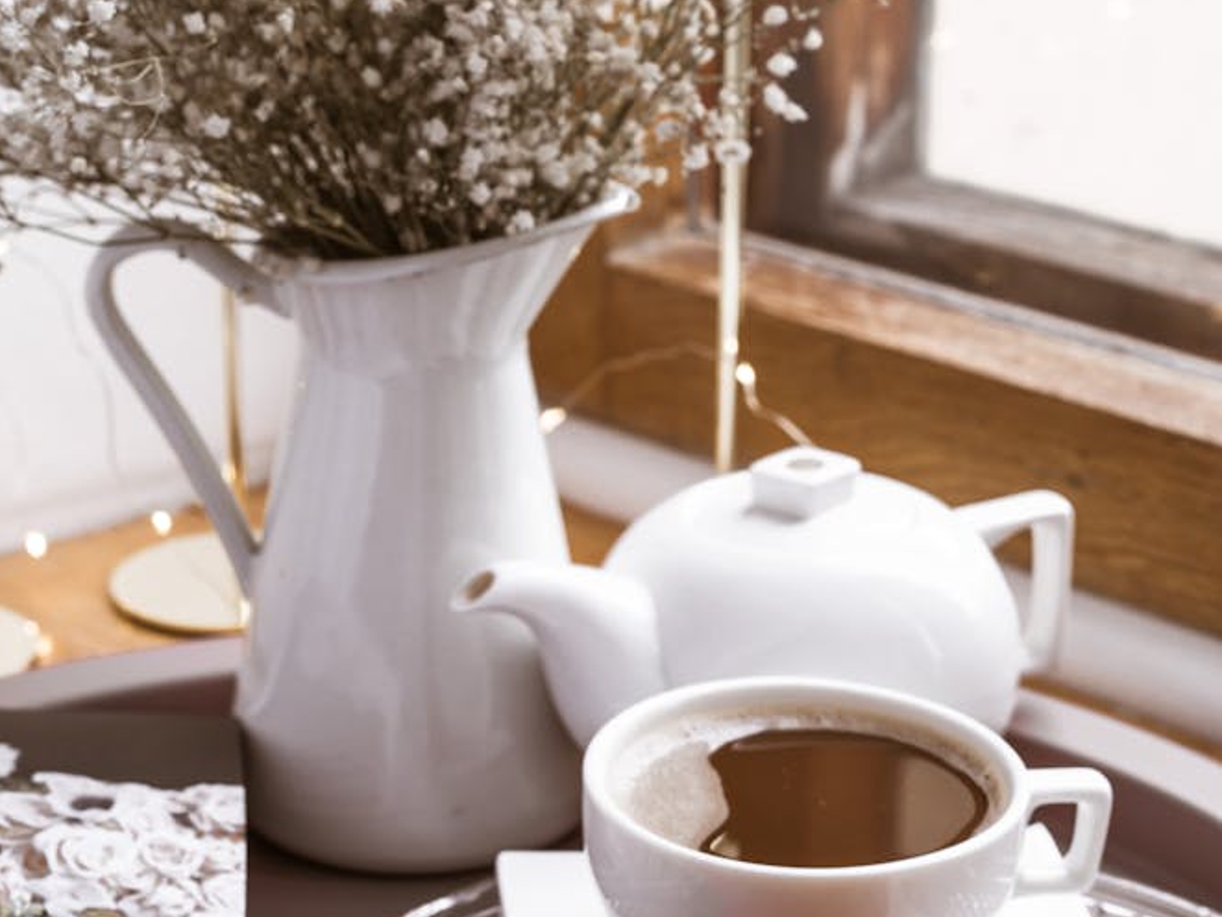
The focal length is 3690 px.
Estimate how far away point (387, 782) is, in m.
0.996
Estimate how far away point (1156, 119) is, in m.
1.272
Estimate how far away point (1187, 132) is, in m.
1.263
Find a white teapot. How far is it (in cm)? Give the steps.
Pixel: (799, 590)
Endpoints: (457, 607), (1069, 574)
Size in the image = √((1069 − 457)² + (607 − 574)²) = 613 px
Actual size ≈ 16.3 cm
Distance from the camera = focal length × actual size ÷ size in the image = 3690 × 16.3 ÷ 613 = 98.1 cm
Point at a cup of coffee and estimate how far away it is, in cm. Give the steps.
Pixel: (816, 842)
Endpoints: (586, 838), (1102, 845)
Size in the image = √((1102 − 586)² + (845 − 838)²) = 516 px
Actual size ≈ 12.3 cm
Distance from the camera = focal length × actual size ÷ size in the image = 3690 × 12.3 ÷ 516 = 88.0 cm
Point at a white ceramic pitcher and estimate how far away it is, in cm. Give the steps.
Pixel: (387, 546)
Endpoints: (368, 265), (413, 864)
Size in the image = √((413 − 368)² + (864 − 265)²) = 601 px
Actual size ≈ 16.1 cm
Distance from the camera = focal length × actual size ÷ size in the image = 3690 × 16.1 ÷ 601 = 98.9 cm
